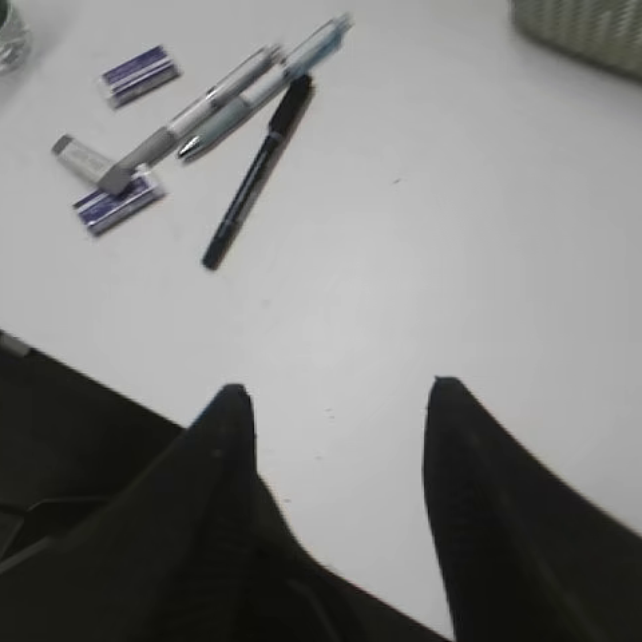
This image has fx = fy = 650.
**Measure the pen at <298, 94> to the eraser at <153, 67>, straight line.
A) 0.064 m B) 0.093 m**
B

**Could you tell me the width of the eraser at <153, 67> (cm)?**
2.1 cm

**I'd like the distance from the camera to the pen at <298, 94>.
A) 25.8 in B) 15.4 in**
B

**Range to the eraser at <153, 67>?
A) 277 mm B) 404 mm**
B

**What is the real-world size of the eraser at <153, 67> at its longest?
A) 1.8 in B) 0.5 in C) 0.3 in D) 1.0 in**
A

